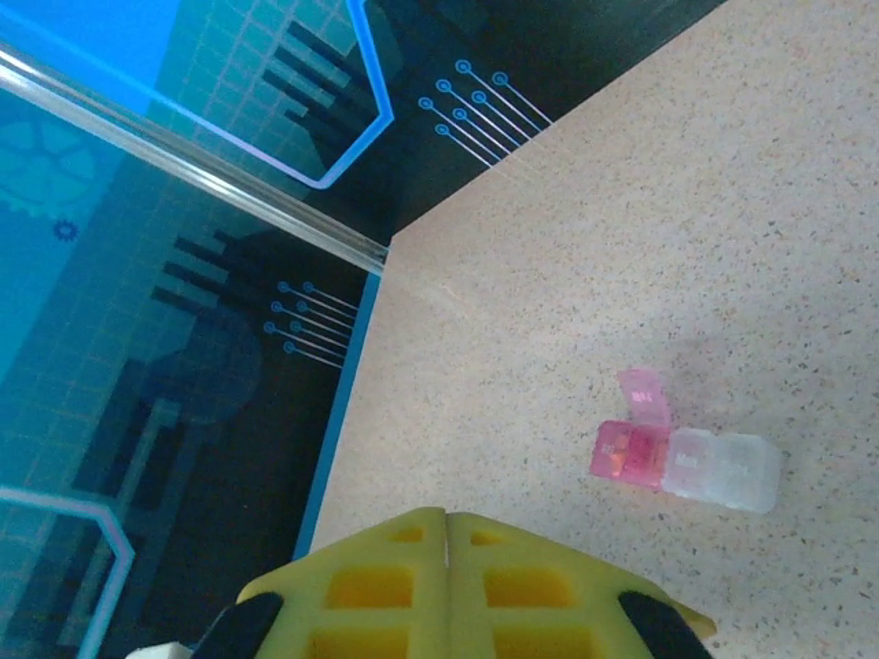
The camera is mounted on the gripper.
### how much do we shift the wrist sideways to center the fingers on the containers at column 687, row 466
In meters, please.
Right by 0.142 m

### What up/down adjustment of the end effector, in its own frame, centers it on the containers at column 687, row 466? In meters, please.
Down by 0.136 m

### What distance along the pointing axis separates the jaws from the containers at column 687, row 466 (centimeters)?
Approx. 18.1 cm

